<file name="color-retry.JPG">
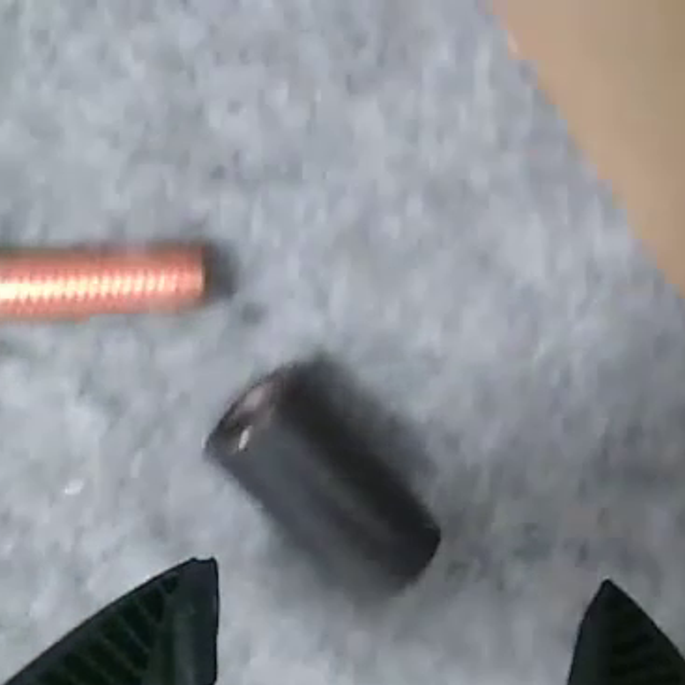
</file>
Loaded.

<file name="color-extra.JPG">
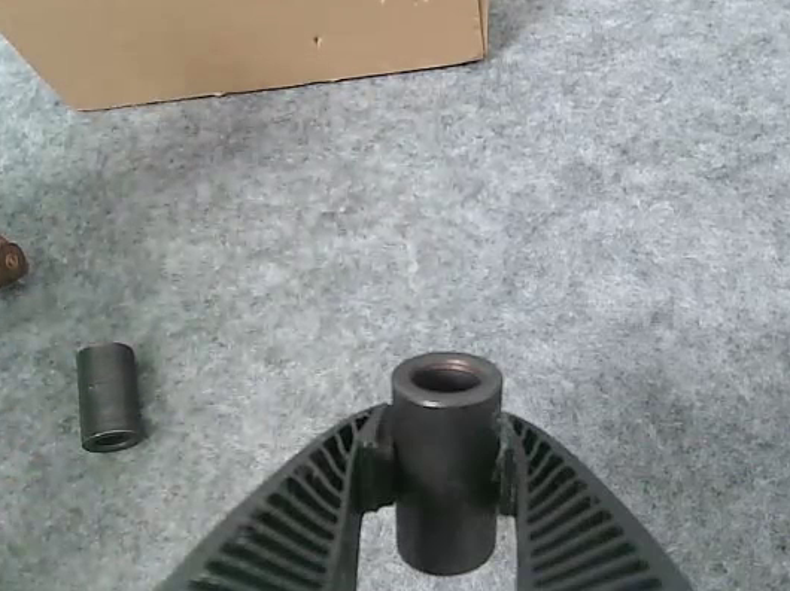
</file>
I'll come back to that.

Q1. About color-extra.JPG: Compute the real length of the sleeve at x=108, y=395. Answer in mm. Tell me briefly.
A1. Best guess, 36 millimetres.

